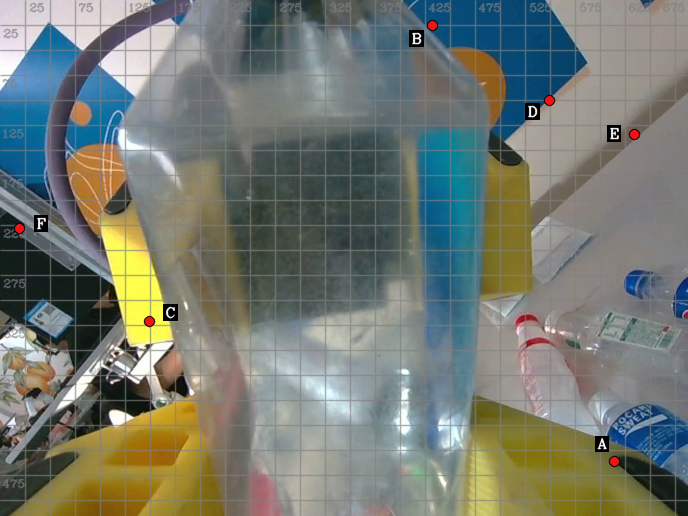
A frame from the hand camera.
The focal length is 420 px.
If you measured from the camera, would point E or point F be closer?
point E
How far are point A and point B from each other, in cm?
around 69.0 centimetres
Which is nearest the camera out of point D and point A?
point A
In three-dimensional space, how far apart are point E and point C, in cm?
around 83.2 centimetres
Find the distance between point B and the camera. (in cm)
around 63.0 centimetres
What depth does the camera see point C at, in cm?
around 9.5 centimetres
